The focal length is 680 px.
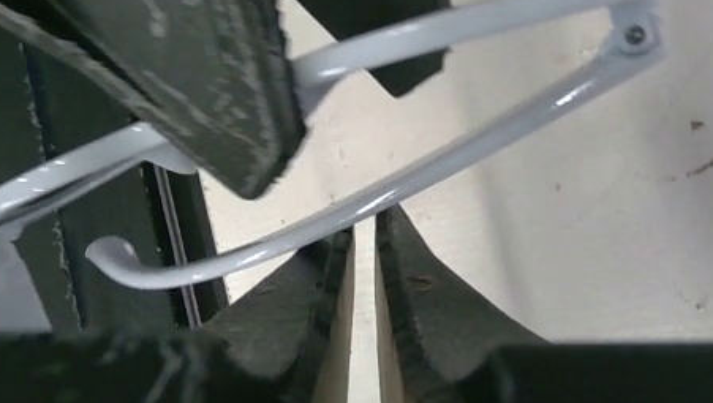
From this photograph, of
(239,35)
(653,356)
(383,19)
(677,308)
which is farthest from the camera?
(677,308)

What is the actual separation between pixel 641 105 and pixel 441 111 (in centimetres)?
8.4

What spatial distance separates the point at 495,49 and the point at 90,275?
0.836ft

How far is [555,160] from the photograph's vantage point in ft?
0.946

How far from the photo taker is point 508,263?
0.299 m

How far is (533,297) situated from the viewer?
0.971 ft

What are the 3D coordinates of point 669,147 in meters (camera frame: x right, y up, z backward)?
(0.127, 0.022, -0.272)

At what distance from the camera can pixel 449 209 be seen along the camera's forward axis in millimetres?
306

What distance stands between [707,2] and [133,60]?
25.5 cm

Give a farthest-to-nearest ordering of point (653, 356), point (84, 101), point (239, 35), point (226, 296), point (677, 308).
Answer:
point (84, 101) → point (226, 296) → point (677, 308) → point (239, 35) → point (653, 356)

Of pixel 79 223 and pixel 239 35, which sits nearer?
pixel 239 35

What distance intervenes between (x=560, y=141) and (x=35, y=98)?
29.7cm

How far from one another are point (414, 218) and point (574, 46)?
104mm

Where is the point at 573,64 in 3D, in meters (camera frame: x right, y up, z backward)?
(0.092, 0.058, -0.283)

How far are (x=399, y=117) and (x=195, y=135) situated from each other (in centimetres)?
23.4

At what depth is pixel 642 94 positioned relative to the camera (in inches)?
10.79

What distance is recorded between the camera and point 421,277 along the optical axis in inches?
3.89

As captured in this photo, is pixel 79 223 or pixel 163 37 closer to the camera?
pixel 163 37

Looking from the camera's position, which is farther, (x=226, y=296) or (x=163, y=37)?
(x=226, y=296)

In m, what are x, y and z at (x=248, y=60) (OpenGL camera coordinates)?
(-0.012, 0.016, -0.076)

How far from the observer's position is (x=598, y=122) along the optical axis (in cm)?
28.1

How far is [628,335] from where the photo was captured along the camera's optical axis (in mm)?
283

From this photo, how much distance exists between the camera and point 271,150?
0.080m
